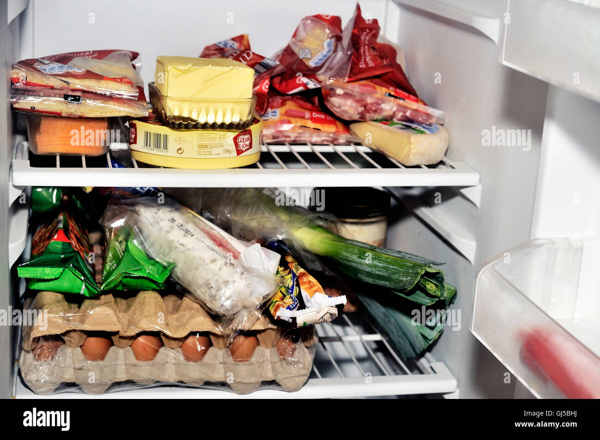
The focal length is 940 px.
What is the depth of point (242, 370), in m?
0.99
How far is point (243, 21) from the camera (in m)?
1.23
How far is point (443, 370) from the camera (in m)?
1.08
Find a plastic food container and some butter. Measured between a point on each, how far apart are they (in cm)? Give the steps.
Plastic food container: at (194, 145), depth ≈ 94.7 cm
Butter: at (203, 93), depth ≈ 93.6 cm
Offset in the image plane ≈ 5.2 cm
Depth offset = 94.7 - 93.6 = 1.1 cm
Total distance = √(offset in the image plane² + depth offset²) = √(5.2² + 1.1²) = 5.3 cm
